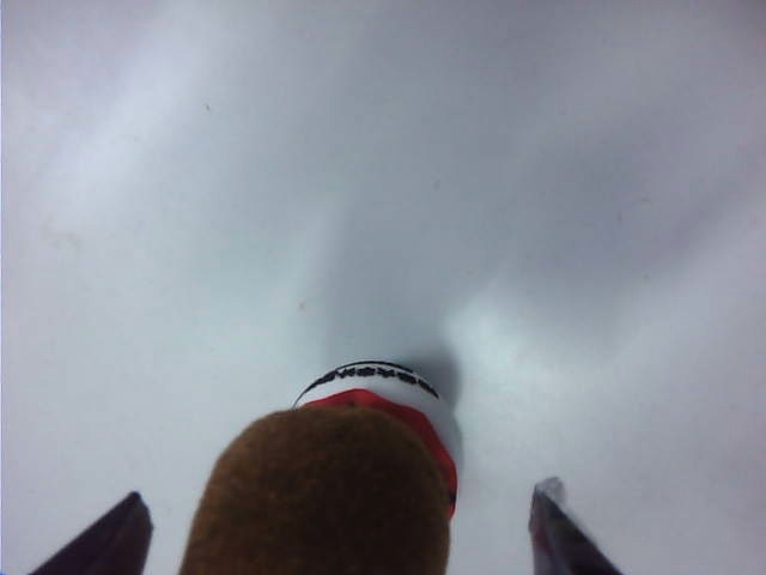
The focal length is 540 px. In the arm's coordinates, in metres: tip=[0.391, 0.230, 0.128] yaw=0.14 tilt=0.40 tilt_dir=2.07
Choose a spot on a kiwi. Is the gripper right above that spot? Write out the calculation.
Kiwi: at (318, 491)
Where the gripper would land: (339, 497)
Offset right in the picture ≈ -0.002 m
Offset up in the picture ≈ 0.004 m
Picture right, in the arm's axes = (cos(yaw), sin(yaw)) = (cos(0.14), sin(0.14)) = (0.990, 0.140)
Picture up, in the arm's axes = (-sin(yaw), cos(yaw)) = (-0.140, 0.990)
Move = offset right × picture right + offset up × picture up = -0.002 × (0.990, 0.140) + 0.004 × (-0.140, 0.990) = (-0.003, 0.004) m
Target = tip + move = (0.391, 0.230) + (-0.003, 0.004) = (0.388, 0.234) m
Distance to move = √((-0.003)² + 0.004²) = 0.005 m
Lined up (within 0.02 m)? 0.005 < 0.02, so yes
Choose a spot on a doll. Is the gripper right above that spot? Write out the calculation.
Doll: at (439, 412)
Where the gripper would land: (339, 497)
Offset right in the picture ≈ 0.013 m
Offset up in the picture ≈ -0.015 m (measured parallel to the ground, though from here the point appears above the landing spot)
Picture right, in the arm's axes = (cos(yaw), sin(yaw)) = (cos(0.14), sin(0.14)) = (0.990, 0.140)
Picture up, in the arm's axes = (-sin(yaw), cos(yaw)) = (-0.140, 0.990)
Move = offset right × picture right + offset up × picture up = 0.013 × (0.990, 0.140) + (-0.015) × (-0.140, 0.990) = (0.015, -0.013) m
Target = tip + move = (0.391, 0.230) + (0.015, -0.013) = (0.406, 0.217) m
Distance to move = √(0.015² + (-0.013)²) = 0.01985 m
Lined up (within 0.02 m)? 0.01985 < 0.02, so yes
